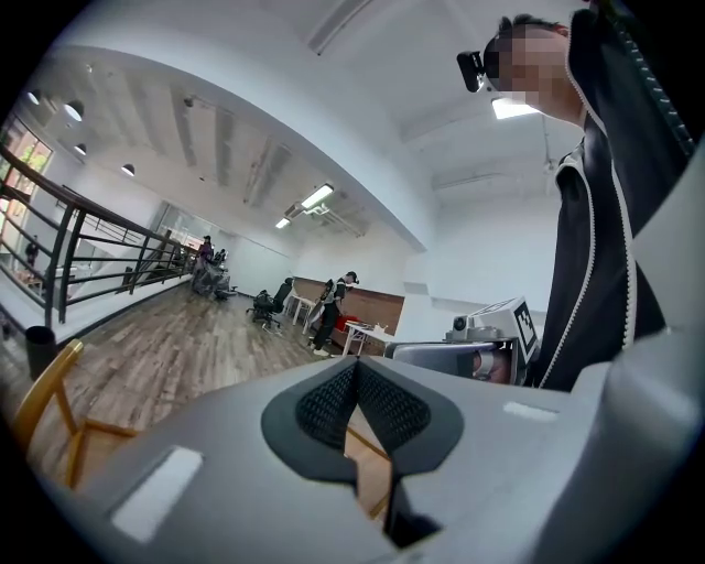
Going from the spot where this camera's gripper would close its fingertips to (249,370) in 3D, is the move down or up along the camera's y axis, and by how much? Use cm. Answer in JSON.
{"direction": "down", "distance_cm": 95.4}

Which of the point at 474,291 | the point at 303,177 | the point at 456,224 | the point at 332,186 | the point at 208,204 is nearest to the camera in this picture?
the point at 474,291

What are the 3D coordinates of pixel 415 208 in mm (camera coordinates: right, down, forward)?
(828, -924, 2092)

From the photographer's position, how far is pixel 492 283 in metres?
1.723

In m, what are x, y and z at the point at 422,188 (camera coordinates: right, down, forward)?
(1.002, -1.304, 2.200)

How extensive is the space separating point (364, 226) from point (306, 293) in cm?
268.7

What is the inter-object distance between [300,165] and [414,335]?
3831 millimetres

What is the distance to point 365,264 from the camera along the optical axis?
3.626m

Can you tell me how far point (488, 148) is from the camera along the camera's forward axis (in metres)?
1.436

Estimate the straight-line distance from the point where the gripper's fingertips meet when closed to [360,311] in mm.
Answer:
3308

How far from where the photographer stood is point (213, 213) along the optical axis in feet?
14.963

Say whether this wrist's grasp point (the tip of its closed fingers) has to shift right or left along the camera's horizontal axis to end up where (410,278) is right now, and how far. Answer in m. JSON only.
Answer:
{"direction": "right", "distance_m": 0.833}

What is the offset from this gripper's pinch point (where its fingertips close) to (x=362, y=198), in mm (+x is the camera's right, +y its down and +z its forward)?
(78, -885, 1565)

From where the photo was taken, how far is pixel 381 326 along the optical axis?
287.2 cm

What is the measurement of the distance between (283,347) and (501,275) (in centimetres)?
333.1

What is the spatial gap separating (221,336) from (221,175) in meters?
5.015

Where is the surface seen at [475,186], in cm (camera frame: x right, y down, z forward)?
(178.8, -133.8, 196.9)

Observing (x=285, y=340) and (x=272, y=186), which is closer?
(x=285, y=340)

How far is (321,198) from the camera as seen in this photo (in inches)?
124.00

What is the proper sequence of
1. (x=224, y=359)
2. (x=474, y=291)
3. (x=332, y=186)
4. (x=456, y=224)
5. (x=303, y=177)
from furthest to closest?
(x=303, y=177)
(x=332, y=186)
(x=456, y=224)
(x=474, y=291)
(x=224, y=359)

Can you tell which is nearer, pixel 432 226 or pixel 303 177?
pixel 432 226

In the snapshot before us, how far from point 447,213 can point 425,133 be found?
1.336 m

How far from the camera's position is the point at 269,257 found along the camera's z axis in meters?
5.594

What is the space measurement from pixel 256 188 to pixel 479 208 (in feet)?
18.094

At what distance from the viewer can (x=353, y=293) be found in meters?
3.664

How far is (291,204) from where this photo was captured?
4.602m

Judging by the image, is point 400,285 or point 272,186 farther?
point 272,186
